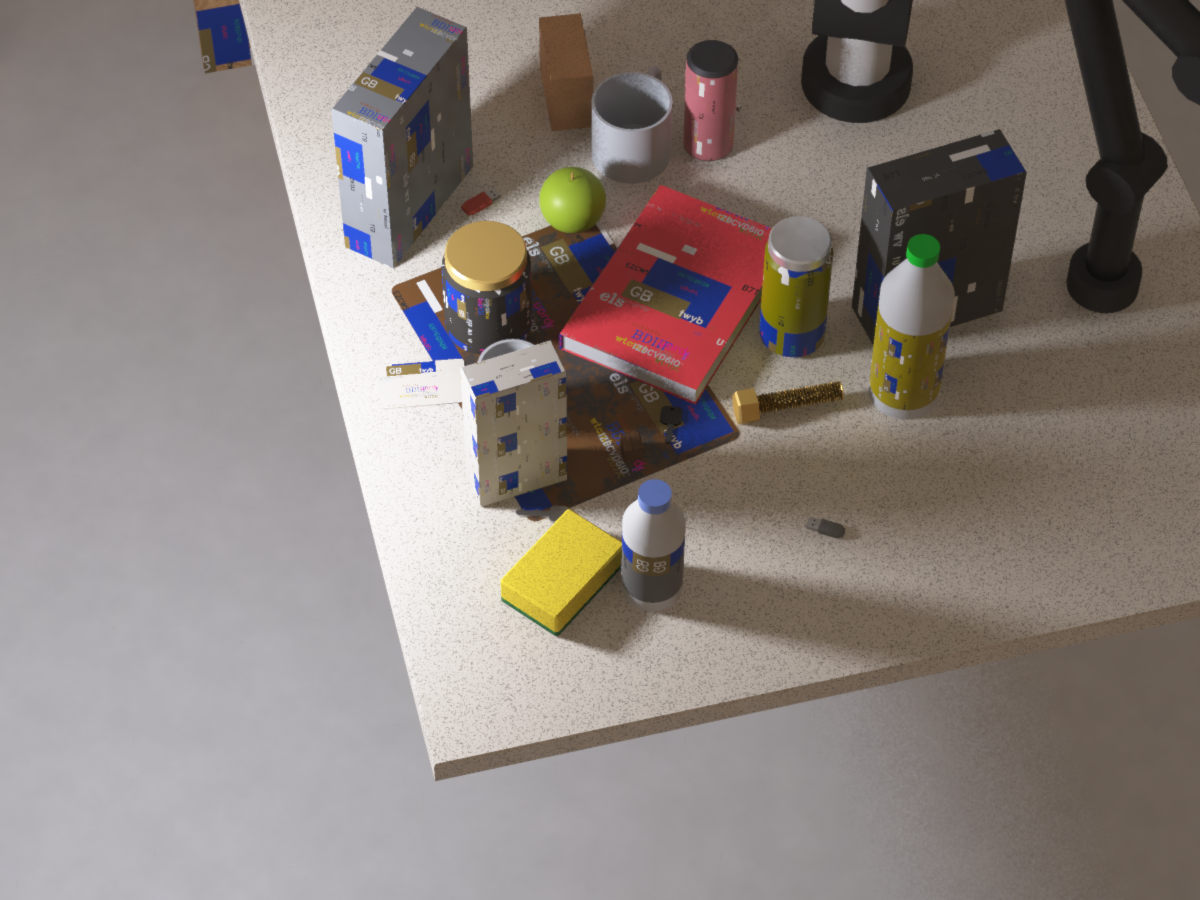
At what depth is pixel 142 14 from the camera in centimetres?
437.4

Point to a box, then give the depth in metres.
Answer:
(949,210), 2.895 metres

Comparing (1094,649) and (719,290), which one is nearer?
(719,290)

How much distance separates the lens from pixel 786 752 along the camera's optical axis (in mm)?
3650

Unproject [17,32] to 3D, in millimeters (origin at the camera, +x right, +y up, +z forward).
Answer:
(-833, 597, 4352)

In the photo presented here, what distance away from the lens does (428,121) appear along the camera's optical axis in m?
3.018

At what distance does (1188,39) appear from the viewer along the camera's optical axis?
8.987 ft

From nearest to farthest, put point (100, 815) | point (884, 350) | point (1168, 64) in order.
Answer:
point (884, 350) → point (100, 815) → point (1168, 64)

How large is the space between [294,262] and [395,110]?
46.49 inches

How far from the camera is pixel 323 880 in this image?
3.546 meters

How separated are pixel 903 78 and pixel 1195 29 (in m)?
0.514

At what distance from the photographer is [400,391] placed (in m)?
2.999

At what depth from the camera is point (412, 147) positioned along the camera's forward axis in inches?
118.46

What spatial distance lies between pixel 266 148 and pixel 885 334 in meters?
1.545

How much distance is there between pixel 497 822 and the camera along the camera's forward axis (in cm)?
359.2

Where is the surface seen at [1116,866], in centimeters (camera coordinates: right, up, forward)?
(60.4, -48.7, 356.0)

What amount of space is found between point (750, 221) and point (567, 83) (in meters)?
0.243

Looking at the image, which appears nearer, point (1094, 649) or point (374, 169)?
point (374, 169)
